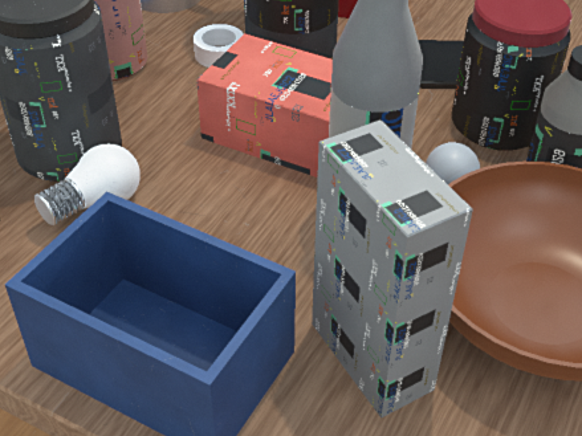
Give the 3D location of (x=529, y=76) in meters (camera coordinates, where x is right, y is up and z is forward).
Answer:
(0.185, 0.110, 0.634)

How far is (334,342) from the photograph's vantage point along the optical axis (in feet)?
1.756

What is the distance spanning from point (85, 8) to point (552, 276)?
377mm

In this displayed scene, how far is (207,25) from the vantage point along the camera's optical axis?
0.829m

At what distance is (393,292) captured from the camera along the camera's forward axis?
1.426 feet

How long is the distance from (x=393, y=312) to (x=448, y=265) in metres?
0.038

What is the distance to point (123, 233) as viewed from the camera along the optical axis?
549mm

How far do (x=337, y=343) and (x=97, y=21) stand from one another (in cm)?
28.2

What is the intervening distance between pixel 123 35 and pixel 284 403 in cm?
37.1

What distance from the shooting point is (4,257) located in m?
0.604

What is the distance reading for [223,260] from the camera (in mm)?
511

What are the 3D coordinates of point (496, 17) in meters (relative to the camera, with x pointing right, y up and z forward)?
(0.156, 0.152, 0.624)

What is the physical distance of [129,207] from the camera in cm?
52.9

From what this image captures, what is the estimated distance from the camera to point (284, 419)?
1.674 feet

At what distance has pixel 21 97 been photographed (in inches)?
23.63

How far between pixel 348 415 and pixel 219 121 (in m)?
0.274

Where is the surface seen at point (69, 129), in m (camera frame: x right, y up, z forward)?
(-0.162, 0.065, 0.621)
